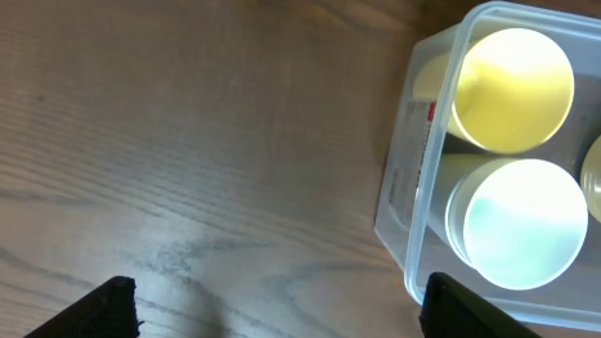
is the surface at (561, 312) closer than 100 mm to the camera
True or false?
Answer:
false
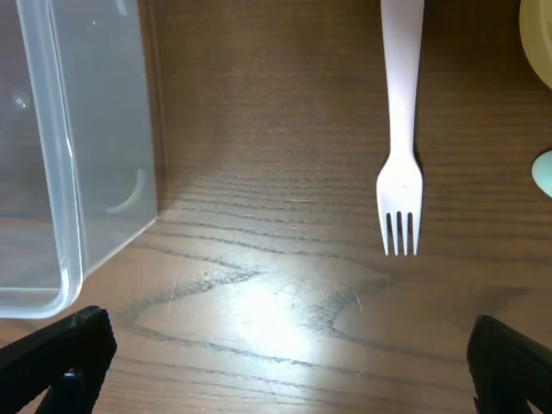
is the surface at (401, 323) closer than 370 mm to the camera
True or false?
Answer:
true
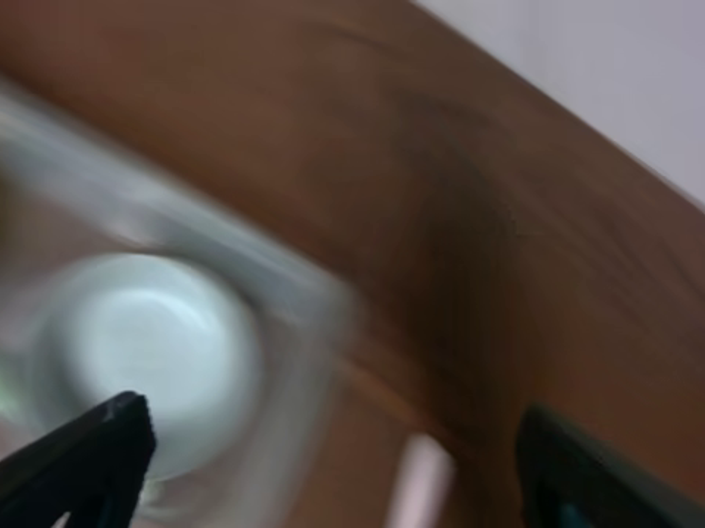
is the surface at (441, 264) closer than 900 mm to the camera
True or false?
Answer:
true
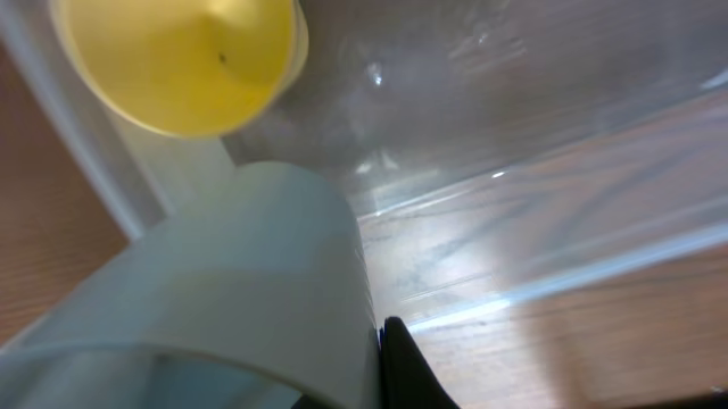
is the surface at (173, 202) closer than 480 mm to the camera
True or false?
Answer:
true
